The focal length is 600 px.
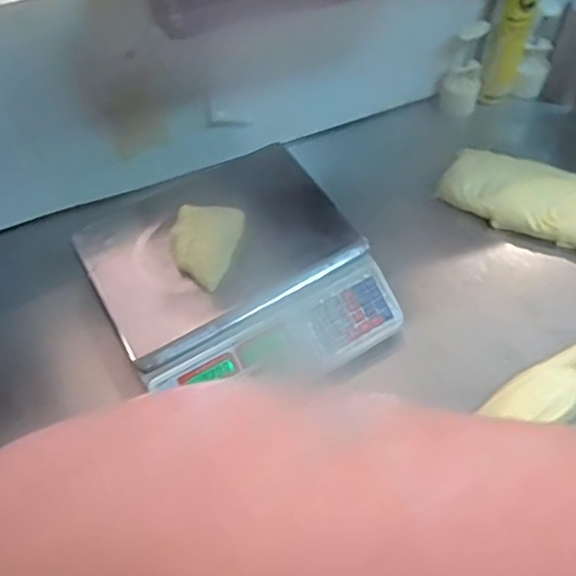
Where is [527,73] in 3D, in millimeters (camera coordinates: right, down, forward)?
(450, -403, 1103)

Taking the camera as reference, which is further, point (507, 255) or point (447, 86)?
point (447, 86)

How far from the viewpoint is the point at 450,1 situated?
97.2cm

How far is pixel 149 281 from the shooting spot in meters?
0.796

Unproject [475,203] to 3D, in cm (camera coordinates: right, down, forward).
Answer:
(29.9, -13.6, 94.7)

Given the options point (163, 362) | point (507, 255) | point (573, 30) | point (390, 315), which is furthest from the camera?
point (573, 30)

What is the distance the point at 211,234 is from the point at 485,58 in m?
0.602

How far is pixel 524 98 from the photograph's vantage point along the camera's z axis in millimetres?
1133

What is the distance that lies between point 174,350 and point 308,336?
0.172 metres

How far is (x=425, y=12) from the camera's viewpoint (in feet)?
3.246

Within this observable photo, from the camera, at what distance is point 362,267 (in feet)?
2.689

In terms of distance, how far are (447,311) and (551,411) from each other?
7.84 inches

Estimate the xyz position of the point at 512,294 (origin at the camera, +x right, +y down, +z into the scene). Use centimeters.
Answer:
(33.5, 1.0, 88.9)

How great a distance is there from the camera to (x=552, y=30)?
1032mm

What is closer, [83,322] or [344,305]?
[344,305]

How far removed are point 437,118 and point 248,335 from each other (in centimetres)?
61.3

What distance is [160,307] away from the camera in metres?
0.772

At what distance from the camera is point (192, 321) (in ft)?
2.500

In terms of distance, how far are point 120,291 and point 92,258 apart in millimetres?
69

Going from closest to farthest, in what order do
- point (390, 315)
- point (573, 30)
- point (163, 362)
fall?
point (163, 362), point (390, 315), point (573, 30)

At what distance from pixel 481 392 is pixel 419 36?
2.036 feet

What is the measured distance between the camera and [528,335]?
87.1cm

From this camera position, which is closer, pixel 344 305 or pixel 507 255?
pixel 344 305
